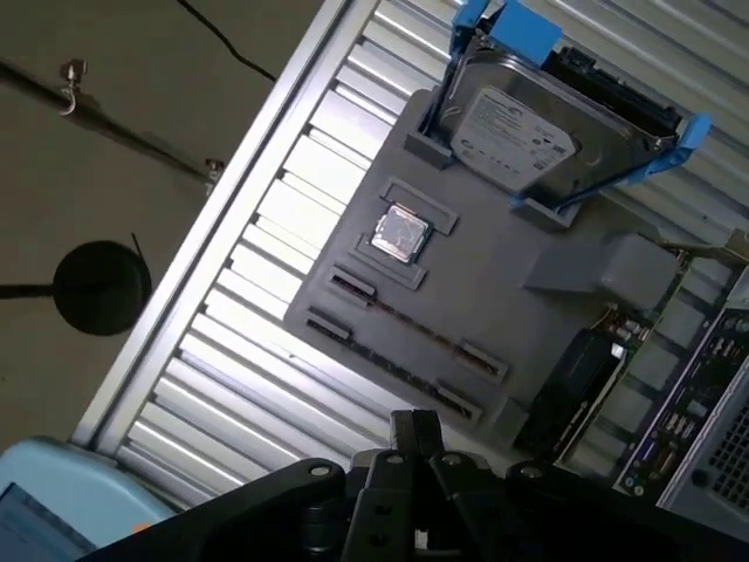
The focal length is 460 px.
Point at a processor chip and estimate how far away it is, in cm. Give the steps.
Pixel: (402, 233)
Endpoints: (378, 221), (421, 245)
Span in pixels = sqrt((421 - 378)^2 + (245 - 221)^2) = 49 px
Real span: about 3.5 cm
Depth = focal length * real span / span in pixels = 460 * 3.5 / 49 = 32.9 cm
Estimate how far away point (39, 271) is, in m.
1.17
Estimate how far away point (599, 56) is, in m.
0.35
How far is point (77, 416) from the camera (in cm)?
119.0
